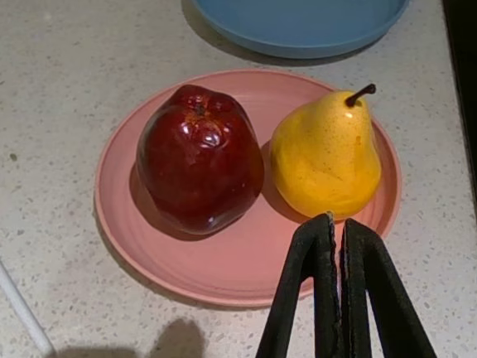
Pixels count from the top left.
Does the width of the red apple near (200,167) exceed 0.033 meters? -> yes
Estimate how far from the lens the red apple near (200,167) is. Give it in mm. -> 290
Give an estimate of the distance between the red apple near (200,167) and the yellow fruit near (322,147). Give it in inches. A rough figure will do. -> 3
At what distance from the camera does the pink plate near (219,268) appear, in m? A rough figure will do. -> 0.34
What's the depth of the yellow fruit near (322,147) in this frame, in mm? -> 307
